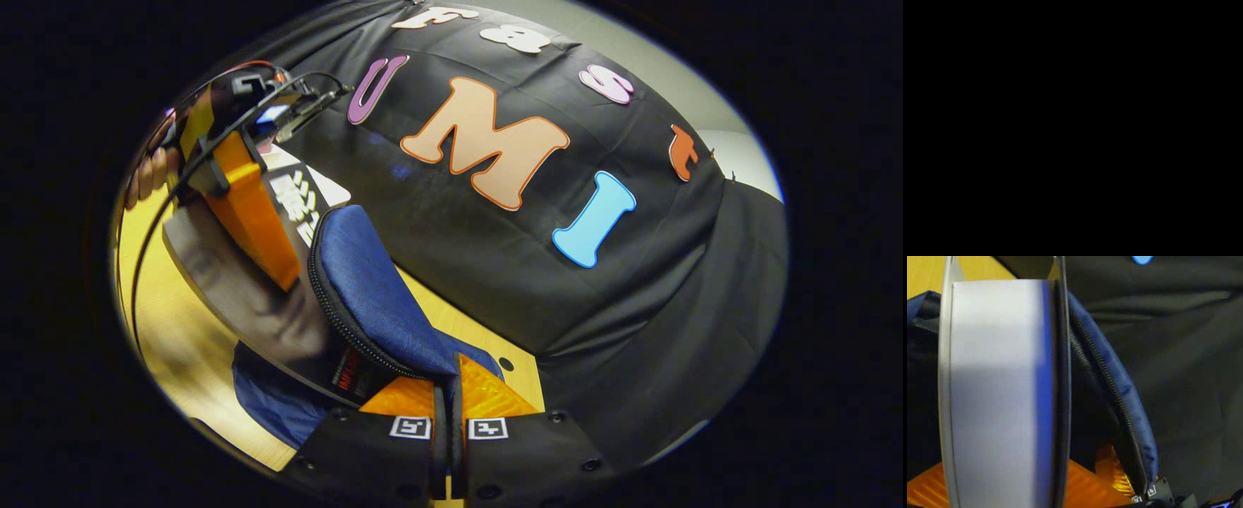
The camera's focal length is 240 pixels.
(1) What's the z-distance of the white book at (x=1000, y=414) from the camera? In centimeters, please. Answer in JSON.
Solution: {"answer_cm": 7.2}
(2) What's the depth to pixel (x=1181, y=362)? In centimeters, please. Answer in JSON.
Solution: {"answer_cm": 61.9}
(3) Can you tell how far pixel (x=1201, y=264) is from the camera? In centimeters, please. Answer in JSON.
Solution: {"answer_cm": 43.2}
(4) How far is pixel (x=982, y=451) from me, looking through this camera? In centimeters, please. Answer in JSON.
Solution: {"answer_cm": 7.0}
(5) Please report the distance between the lens and pixel (x=967, y=439). In centimeters, please. Answer in JSON.
Solution: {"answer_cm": 6.8}
(6) How far back from the lens is pixel (x=1051, y=334)? In centimeters, please. Answer in JSON.
Solution: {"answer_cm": 7.6}
(7) Please verify whether the lens is less than 3.8 cm from pixel (x=1031, y=405). Answer in JSON.
Solution: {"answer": false}
(8) From where this photo was taken, how far away is pixel (x=1056, y=292)? In centimeters, please. Answer in JSON.
Solution: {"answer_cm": 7.5}
